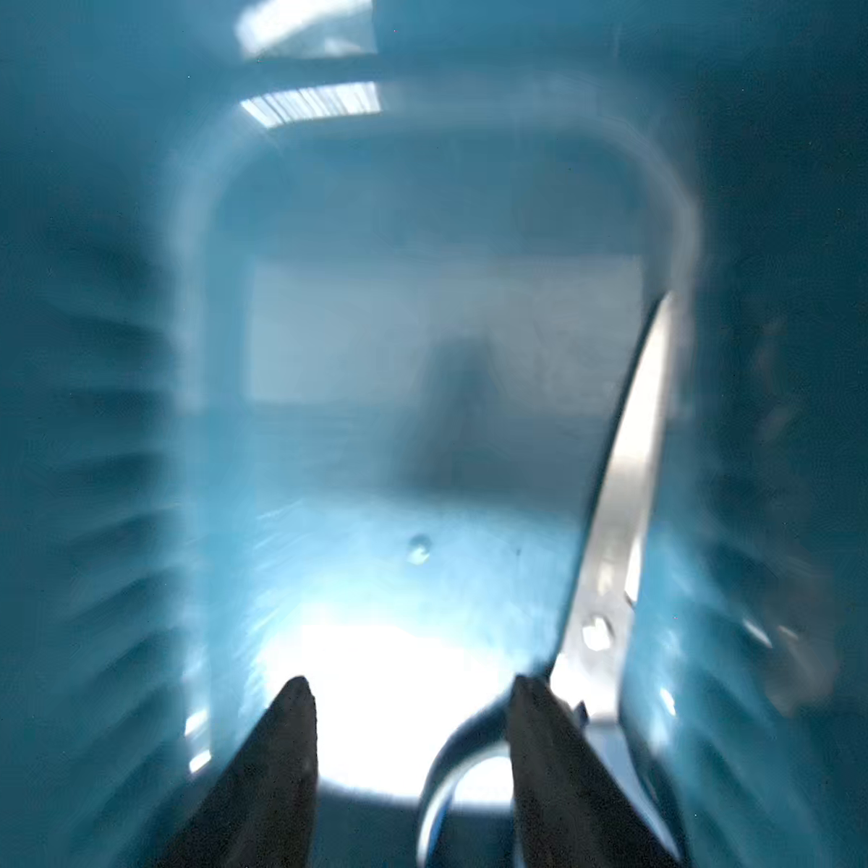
Operator: Should a planner that only sees the left half of the picture be able to grasp the scissors at (x=618, y=489)?
Robot: No
Operator: To centre the storage box at (x=9, y=451) in the frame, would a right or left pan of the camera help?
Robot: Left
Operator: Imagine arms parked at each side of the frame. Which arm, right or left, would need to stretch more to reach the storage box at (x=9, y=451)?
Robot: Right
Operator: If you stood opposite the camera facing the lens, which side is the scissors at (x=618, y=489) on, right or left?
Robot: Left
